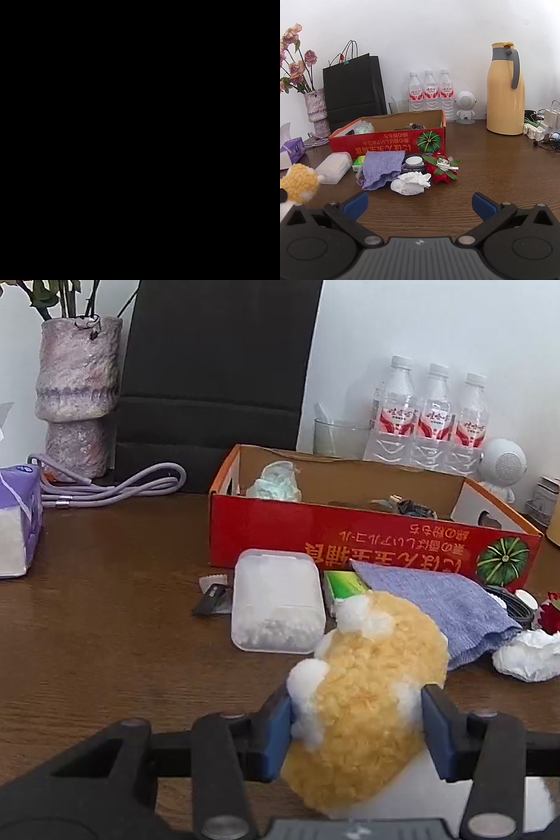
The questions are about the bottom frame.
What depth would a depth sensor at the camera report for the red box at (x=374, y=540)? Answer in a sentence. It's about 40.4 cm away.
What's the spatial distance between pixel (x=202, y=322) and the red box at (x=374, y=540)? Tell me briefly. Best guess: 37.3 cm.
Which is nearer to the camera, would you say: pixel (x=150, y=325) or pixel (x=62, y=676)? Tell me briefly. Pixel (x=62, y=676), it seems.
Looking at this photo, what's the depth of pixel (x=23, y=423)? Tell me briefly. Estimated at 66.5 cm.
Depth of pixel (x=316, y=491) from the viewer? Answer in a sentence. I'd estimate 60.8 cm.
